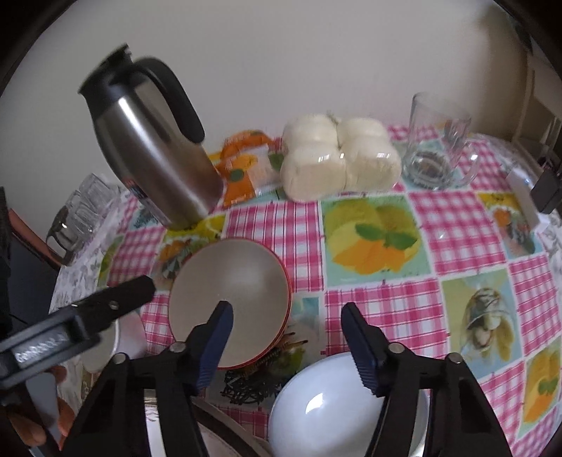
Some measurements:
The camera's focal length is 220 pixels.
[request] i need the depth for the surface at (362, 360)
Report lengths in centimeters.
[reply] The surface at (362, 360) sits about 8.1 cm away.
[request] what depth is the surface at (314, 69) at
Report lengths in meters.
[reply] Close to 0.273 m.
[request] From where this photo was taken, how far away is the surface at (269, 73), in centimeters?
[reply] 28.1 cm from the camera.
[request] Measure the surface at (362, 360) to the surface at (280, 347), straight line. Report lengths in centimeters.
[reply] About 12.8 cm.
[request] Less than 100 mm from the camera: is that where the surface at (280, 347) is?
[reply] No
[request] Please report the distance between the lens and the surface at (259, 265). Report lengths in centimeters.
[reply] 17.5 cm from the camera.
